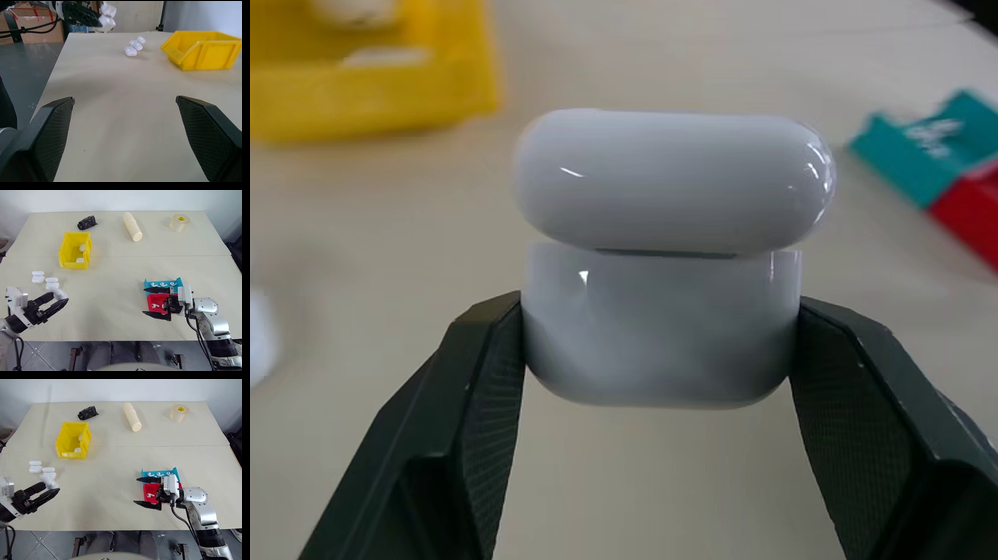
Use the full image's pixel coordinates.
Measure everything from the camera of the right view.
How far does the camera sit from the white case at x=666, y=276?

In this image, the depth of the white case at x=666, y=276 is roughly 8cm.

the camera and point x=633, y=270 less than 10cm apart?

Yes.

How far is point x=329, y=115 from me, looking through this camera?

Point x=329, y=115 appears at a camera distance of 22cm.

